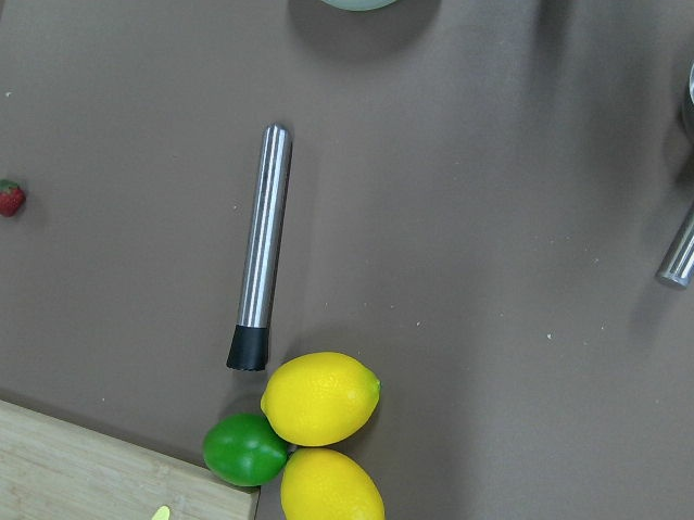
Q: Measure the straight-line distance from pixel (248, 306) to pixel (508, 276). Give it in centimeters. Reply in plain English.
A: A straight line from pixel (248, 306) to pixel (508, 276) would be 20.9 cm long.
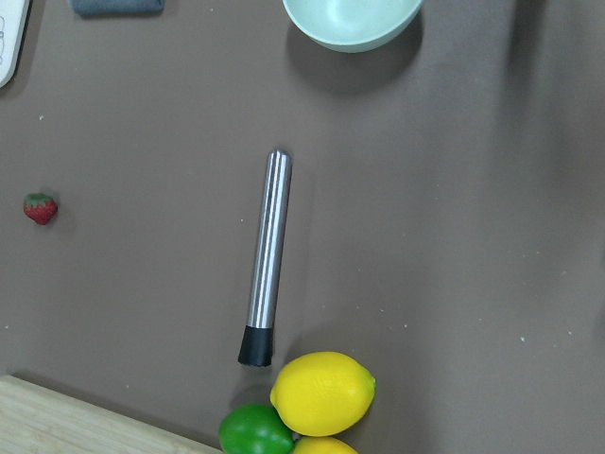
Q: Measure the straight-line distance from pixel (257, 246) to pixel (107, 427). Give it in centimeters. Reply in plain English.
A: A straight line from pixel (257, 246) to pixel (107, 427) would be 25.1 cm long.
